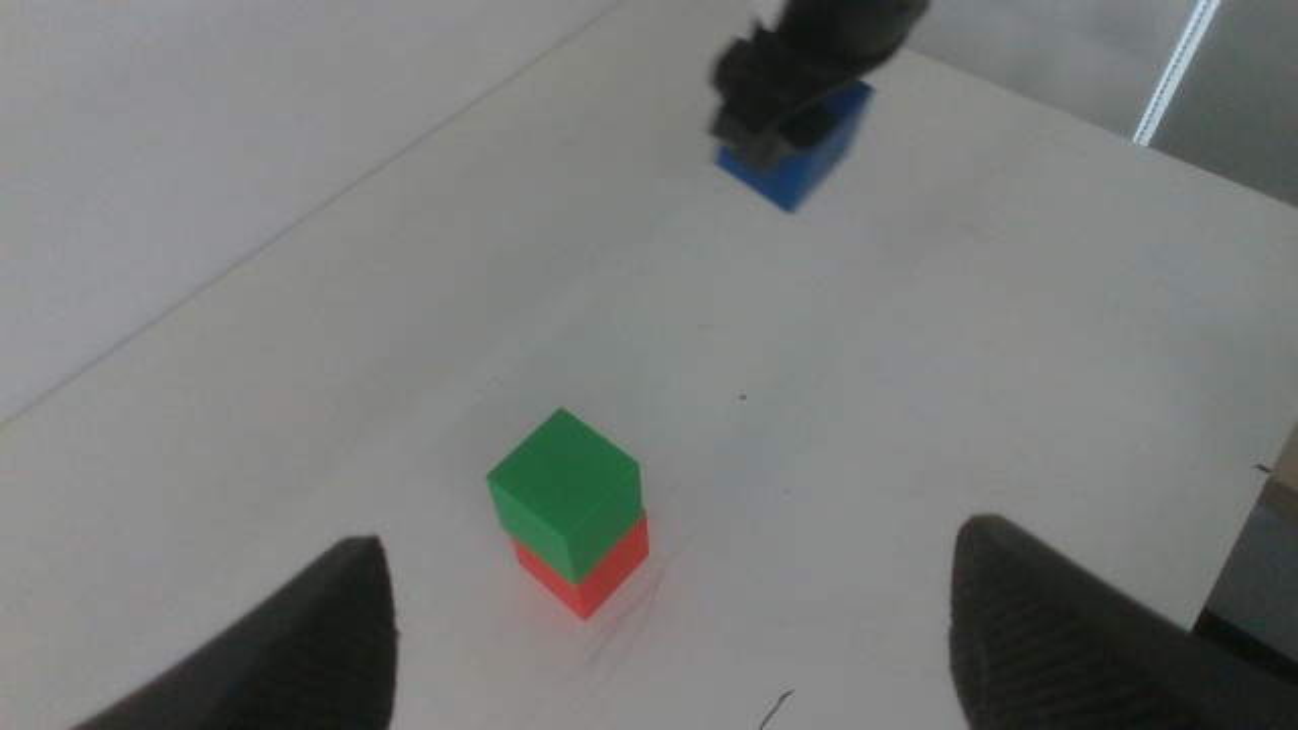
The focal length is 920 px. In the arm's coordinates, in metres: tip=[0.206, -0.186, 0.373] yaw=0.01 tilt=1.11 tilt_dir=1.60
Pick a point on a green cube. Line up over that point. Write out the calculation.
Green cube: pixel (564, 483)
Where the gripper would land: below the picture
Offset right in the picture ≈ -0.056 m
Offset up in the picture ≈ 0.181 m
Picture right, in the arm's axes = (cos(yaw), sin(yaw)) = (cos(0.01), sin(0.01)) = (1.000, 0.010)
Picture up, in the arm's axes = (-sin(yaw), cos(yaw)) = (-0.010, 1.000)
Move = offset right × picture right + offset up × picture up = -0.056 × (1.000, 0.010) + 0.181 × (-0.010, 1.000) = (-0.058, 0.180) m
Target = tip + move = (0.206, -0.186) + (-0.058, 0.180) = (0.148, -0.006) m
Length of the move = √((-0.058)² + 0.180²) = 0.189 m
Lined up already (within 0.02 m)? 0.189 ≥ 0.02, so no
